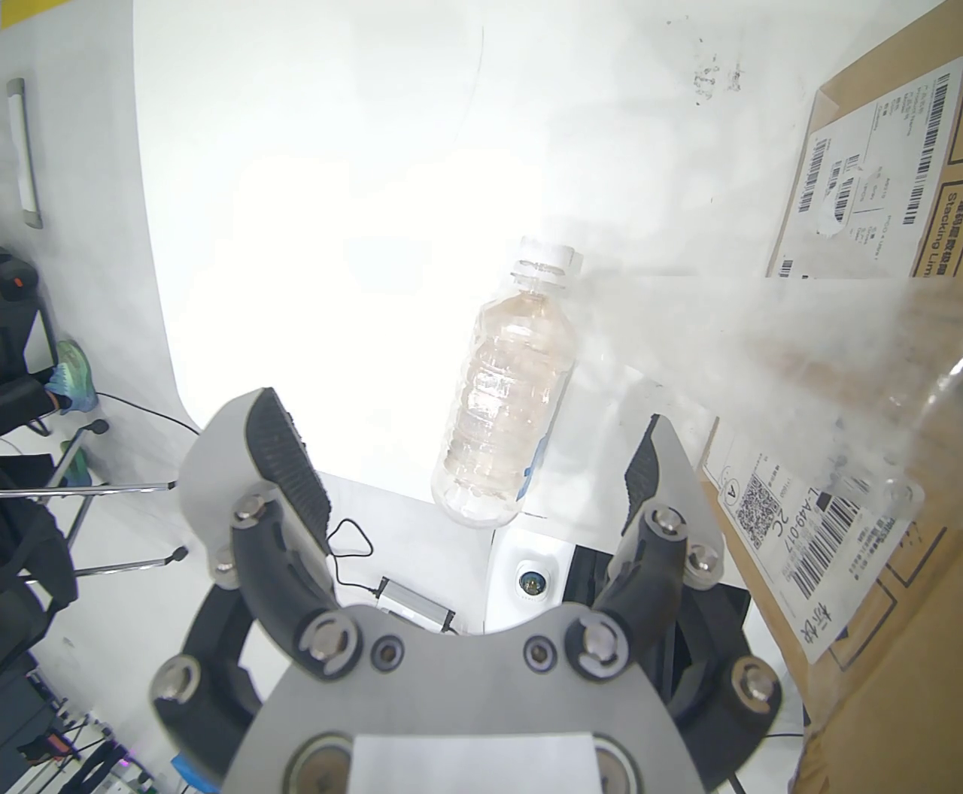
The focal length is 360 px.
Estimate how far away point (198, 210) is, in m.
0.275
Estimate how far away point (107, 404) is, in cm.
133.9
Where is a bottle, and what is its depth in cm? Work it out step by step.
Location: (523, 340)
Edge pixels: (473, 526), (552, 244)
Apparent span = sqrt((552 - 473)^2 + (526 - 244)^2) = 293 px
Physical span: about 17.4 cm
Depth = focal length * physical span / apparent span = 360 * 17.4 / 293 = 21.4 cm
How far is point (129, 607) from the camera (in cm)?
180.5
